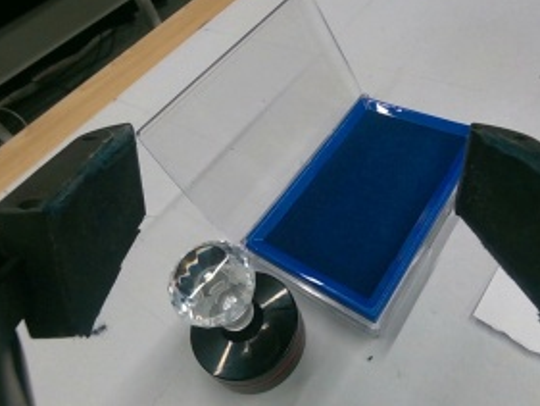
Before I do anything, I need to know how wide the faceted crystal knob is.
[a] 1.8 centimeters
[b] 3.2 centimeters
[b] 3.2 centimeters

